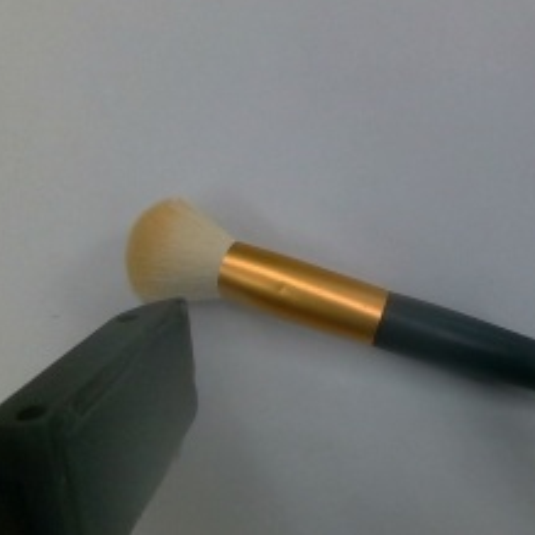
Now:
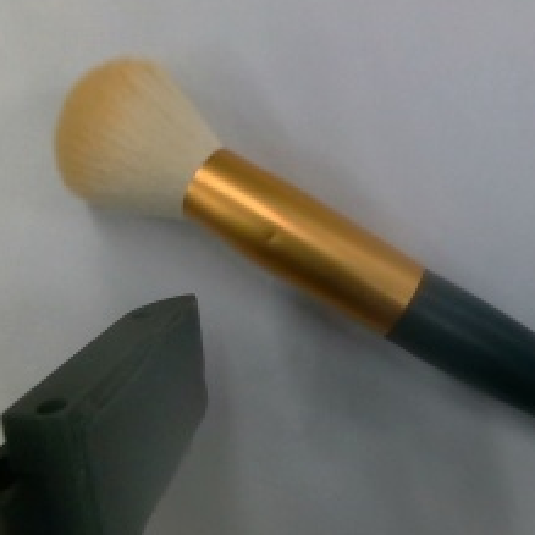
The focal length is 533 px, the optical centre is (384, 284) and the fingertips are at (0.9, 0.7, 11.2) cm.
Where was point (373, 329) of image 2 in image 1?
[361, 341]
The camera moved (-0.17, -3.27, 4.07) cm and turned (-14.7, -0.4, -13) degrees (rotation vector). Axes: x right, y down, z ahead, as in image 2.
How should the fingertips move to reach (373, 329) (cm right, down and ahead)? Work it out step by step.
Same point in image 1: (361, 341)
Lens distortion: small
Without the rotation = (361, 341) rotated by (14.7, 0.4, 13) degrees = (368, 198)
Disparity in y = 198 - 329 = -131 px
Pixels from centre = 198 - 284 = -86 px
Depth = (focal length * move down - pixels from centre * move ahead) / disparity = (533 * (-3.27) - (-86) * 4.07) / (-131) = (-1742.91 - (-350.02)) / (-131) = -1392.89 / (-131) = 10.6 cm
Right of the camera = (x - centre x) * depth / focal length = (373 - 384) * 10.6 / 533 = -0.2 cm
Down from the camera = (y - centre y) * depth / focal length = (329 - 284) * 10.6 / 533 = 0.9 cm
From the fingertips = (right, down, depth) - fingertips = (-0.2, 0.9, 10.6) - (0.9, 0.7, 11.2) = (-1.1, 0.2, -0.6) cm
Would closing now pinch that exact spot? yes
